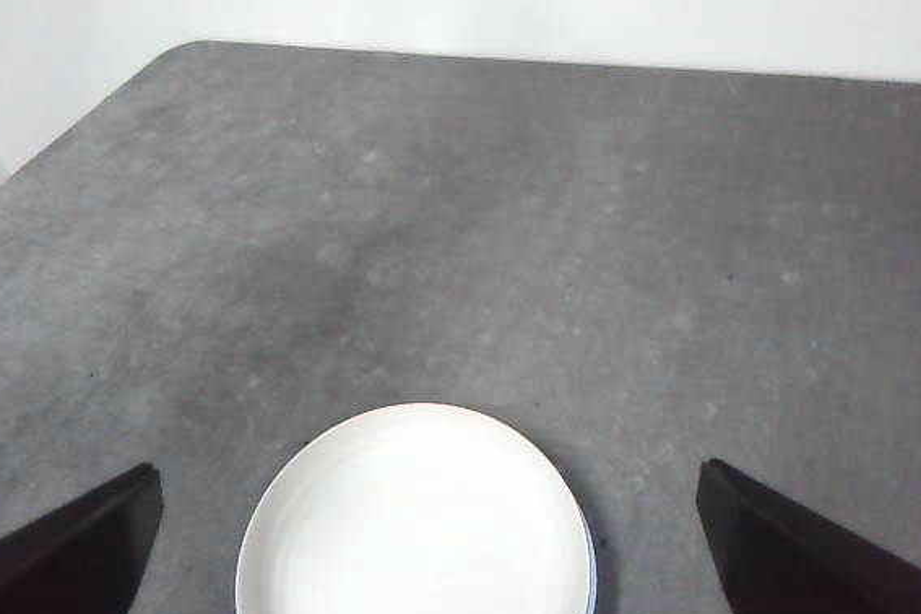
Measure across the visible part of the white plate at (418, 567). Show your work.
Real size ≈ 20.9 cm
Opposite edges: (241, 553), (592, 553)
Size in pixels = 592 - 241 = 351 px
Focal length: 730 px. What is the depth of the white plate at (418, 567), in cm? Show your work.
Distance from the camera = focal length · real size / size in pixels = 730 · 20.9 / 351 = 43.5 cm
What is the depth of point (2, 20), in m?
1.152
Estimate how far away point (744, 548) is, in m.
0.106
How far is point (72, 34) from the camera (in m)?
1.111
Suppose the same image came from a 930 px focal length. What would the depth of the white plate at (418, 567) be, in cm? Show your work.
Distance from the camera = focal length · real size / size in pixels = 930 · 20.9 / 351 = 55.4 cm
